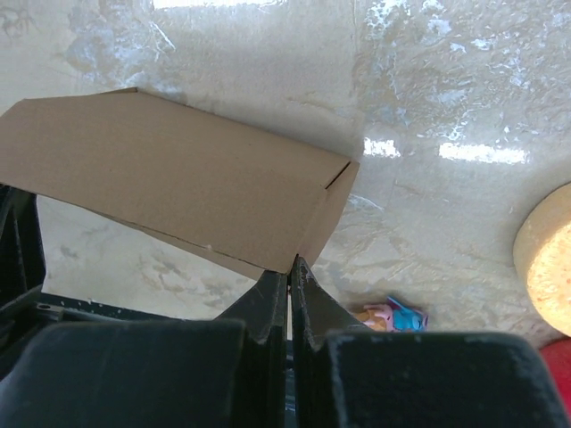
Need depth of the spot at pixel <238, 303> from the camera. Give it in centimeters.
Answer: 9.2 cm.
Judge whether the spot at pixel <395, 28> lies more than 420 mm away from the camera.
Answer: No.
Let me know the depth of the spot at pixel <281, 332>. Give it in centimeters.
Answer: 7.3 cm.
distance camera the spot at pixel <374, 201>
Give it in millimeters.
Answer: 260 mm.
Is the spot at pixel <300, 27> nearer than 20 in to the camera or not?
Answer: Yes.
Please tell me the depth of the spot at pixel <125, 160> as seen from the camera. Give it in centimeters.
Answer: 17.4 cm.
